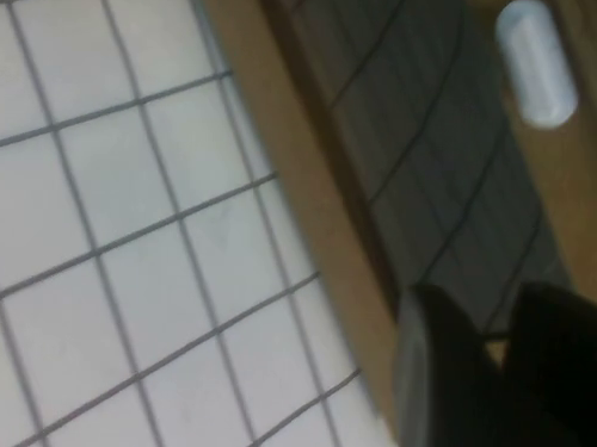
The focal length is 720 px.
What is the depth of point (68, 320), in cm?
26.9
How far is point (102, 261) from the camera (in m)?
0.281
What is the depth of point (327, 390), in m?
0.331
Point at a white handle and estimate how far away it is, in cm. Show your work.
Location: (536, 63)
Endpoints: (515, 0), (557, 127)
Apparent size = sqrt((557 - 515)^2 + (127 - 0)^2) = 134 px
Physical size: about 4.0 cm
Depth = focal length * physical size / apparent size = 720 * 4.0 / 134 = 21.5 cm
